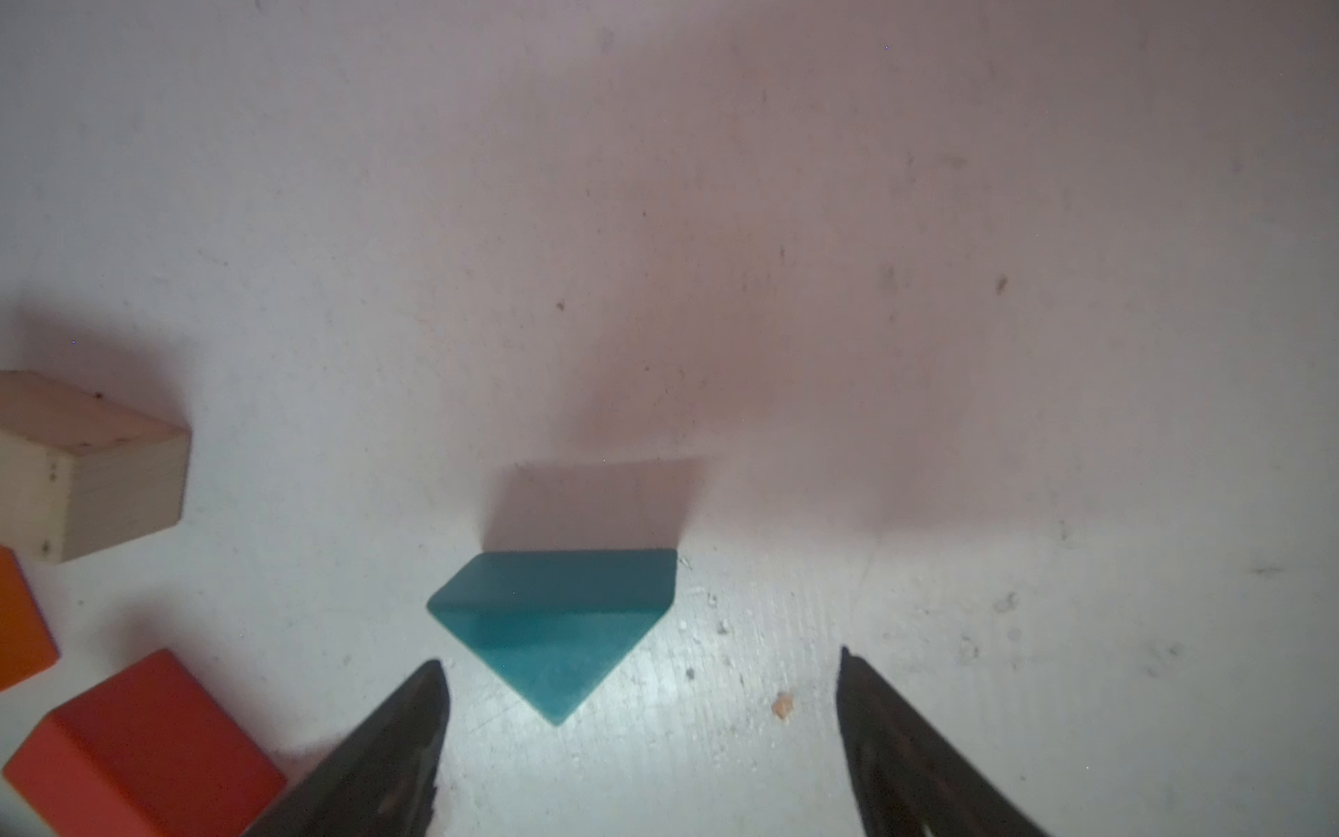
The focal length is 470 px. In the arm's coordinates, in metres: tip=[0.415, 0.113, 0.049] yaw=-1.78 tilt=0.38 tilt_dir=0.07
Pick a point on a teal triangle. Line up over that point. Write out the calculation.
Teal triangle: pixel (549, 630)
Going straight down, the gripper lands at: (667, 598)
Offset right in the image ≈ -0.024 m
Offset up in the image ≈ 0.005 m, ignoring height (the point only appears below the landing spot because of the viewpoint)
Image right, in the arm's axes = (cos(yaw), sin(yaw)) = (cos(-1.78), sin(-1.78)) = (-0.208, -0.978)
Image up, in the arm's axes = (-sin(yaw), cos(yaw)) = (0.978, -0.208)
Move = offset right × image right + offset up × image up = -0.024 × (-0.208, -0.978) + 0.005 × (0.978, -0.208) = (0.010, 0.022) m
Goal = tip + move = (0.415, 0.113) + (0.010, 0.022) = (0.425, 0.135) m
Distance to move = √(0.010² + 0.022²) = 0.024 m
Lined up before moving (within 0.02 m)? 0.024 ≥ 0.02, so no
